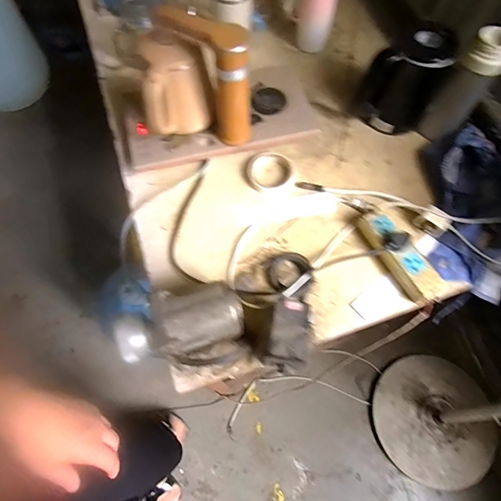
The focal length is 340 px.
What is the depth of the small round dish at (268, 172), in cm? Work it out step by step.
Opposite edges: (243, 172), (293, 172)
Real span ≈ 9.9 cm
Span in pixels = 293 - 243 = 50 px
Depth = focal length * real span / span in pixels = 340 * 9.9 / 50 = 67.3 cm
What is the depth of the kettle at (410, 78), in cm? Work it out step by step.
Opposite edges: (439, 24), (372, 128)
Real span ≈ 24.0 cm
Span in pixels = sqrt((439 - 372)^2 + (128 - 24)^2) = 124 px
Depth = focal length * real span / span in pixels = 340 * 24.0 / 124 = 65.8 cm
